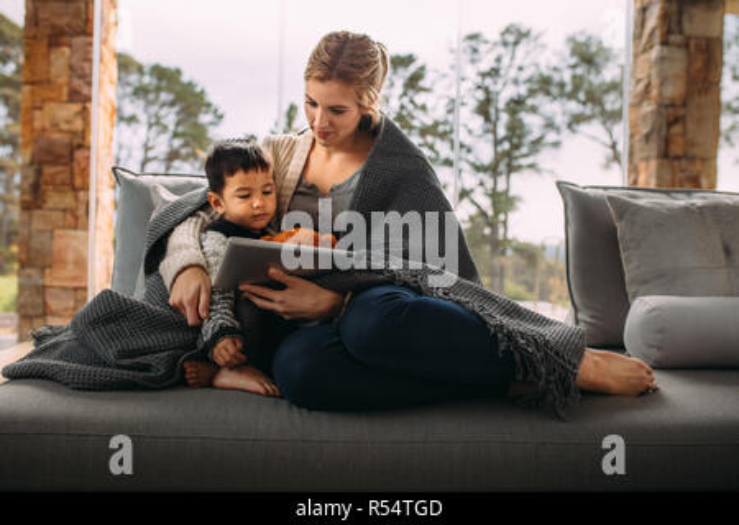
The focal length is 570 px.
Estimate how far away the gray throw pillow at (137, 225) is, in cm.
152.5
